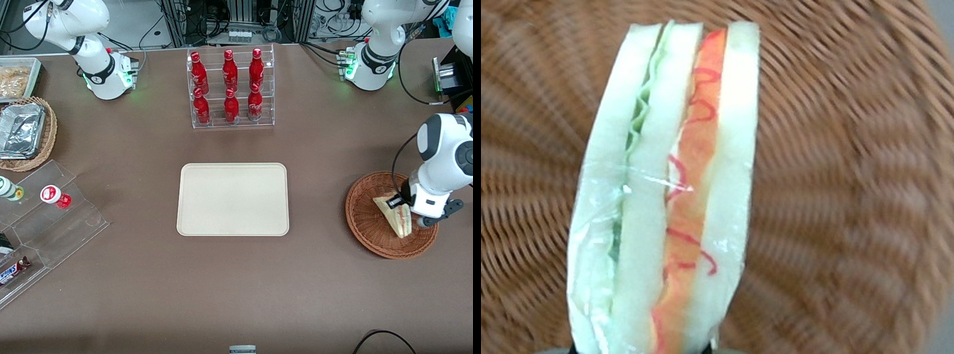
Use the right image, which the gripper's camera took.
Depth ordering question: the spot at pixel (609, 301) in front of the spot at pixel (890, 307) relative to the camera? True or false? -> true
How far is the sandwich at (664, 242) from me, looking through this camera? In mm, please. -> 131
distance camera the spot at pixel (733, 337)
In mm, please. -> 272
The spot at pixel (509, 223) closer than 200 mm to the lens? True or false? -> false
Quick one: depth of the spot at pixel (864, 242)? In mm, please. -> 251
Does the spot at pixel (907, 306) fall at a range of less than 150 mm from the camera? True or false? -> false
